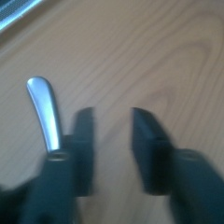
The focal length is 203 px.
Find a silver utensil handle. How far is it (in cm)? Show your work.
Pixel: (43, 109)
Edges: (37, 116), (57, 110)
Span in pixels = sqrt((57 - 37)^2 + (116 - 110)^2) = 21 px
Actual span ≈ 1.5 cm
Distance from the camera = focal length * actual span / span in pixels = 203 * 1.5 / 21 = 14.5 cm
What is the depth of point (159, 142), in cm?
8.0
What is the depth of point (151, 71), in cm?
17.8
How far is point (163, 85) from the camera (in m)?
0.173
